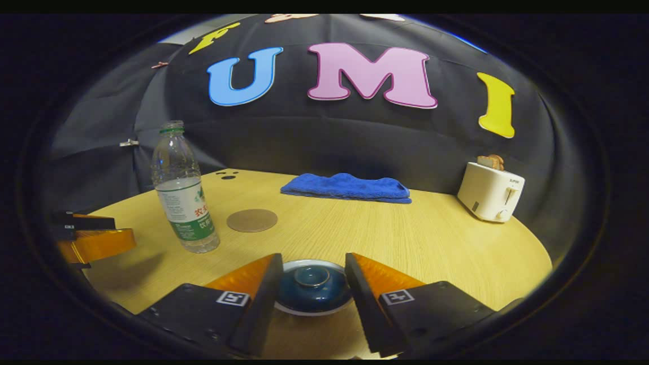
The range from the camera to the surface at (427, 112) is seventeen inches.
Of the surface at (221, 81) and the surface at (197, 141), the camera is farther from the surface at (197, 141).
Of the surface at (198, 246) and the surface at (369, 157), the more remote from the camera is the surface at (369, 157).
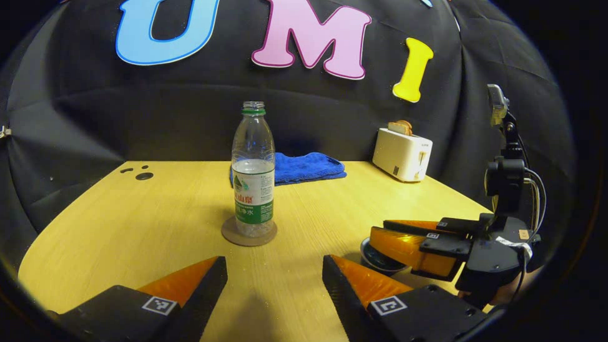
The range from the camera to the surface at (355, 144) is twenty-nine inches.
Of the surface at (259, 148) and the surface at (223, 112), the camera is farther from the surface at (223, 112).
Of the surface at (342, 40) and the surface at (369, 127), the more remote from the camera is the surface at (369, 127).
